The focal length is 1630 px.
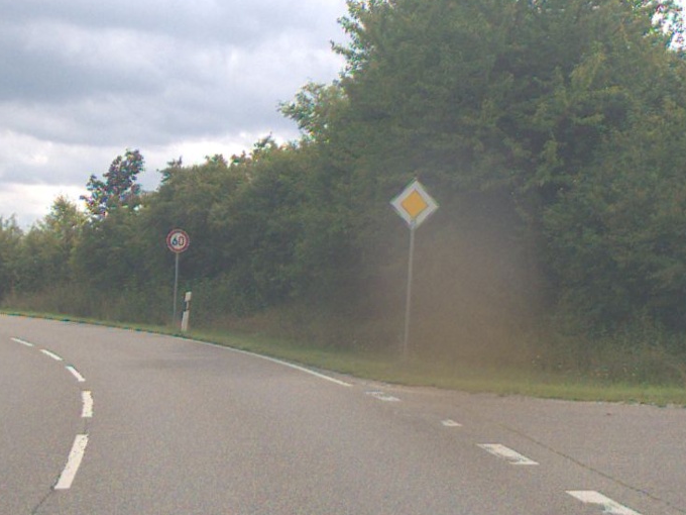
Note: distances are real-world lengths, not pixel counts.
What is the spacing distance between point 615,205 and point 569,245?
1.76m

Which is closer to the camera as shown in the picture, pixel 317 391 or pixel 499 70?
pixel 317 391

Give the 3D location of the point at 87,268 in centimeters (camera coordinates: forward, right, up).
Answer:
(6076, -959, -39)

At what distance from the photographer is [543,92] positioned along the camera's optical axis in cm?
3316

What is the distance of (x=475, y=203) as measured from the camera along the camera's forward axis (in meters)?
35.9

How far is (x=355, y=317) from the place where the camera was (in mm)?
40190

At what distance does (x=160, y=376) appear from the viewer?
79.0 ft

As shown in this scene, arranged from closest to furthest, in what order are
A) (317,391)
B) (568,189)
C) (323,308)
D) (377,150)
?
1. (317,391)
2. (568,189)
3. (377,150)
4. (323,308)

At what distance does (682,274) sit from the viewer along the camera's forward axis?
28.1 metres

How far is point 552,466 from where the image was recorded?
13111 mm

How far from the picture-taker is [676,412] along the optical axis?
18.5 metres

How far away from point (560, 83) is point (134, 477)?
19.8 meters

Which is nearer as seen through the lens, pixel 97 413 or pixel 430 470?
pixel 430 470

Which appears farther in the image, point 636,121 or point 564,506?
point 636,121

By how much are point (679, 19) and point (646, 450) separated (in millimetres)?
24590

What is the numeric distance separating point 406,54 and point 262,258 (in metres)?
14.8

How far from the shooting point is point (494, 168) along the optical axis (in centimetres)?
3286

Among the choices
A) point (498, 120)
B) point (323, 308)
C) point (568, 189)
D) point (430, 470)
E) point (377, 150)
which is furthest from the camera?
point (323, 308)

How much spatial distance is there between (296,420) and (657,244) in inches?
517

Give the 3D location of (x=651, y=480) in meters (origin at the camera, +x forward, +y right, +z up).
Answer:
(12.56, 2.35, -1.62)

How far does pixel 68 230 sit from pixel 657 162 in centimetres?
3881

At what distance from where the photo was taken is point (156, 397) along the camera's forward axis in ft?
65.7

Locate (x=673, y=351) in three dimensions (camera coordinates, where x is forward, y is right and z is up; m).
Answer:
(26.85, 5.39, -1.47)
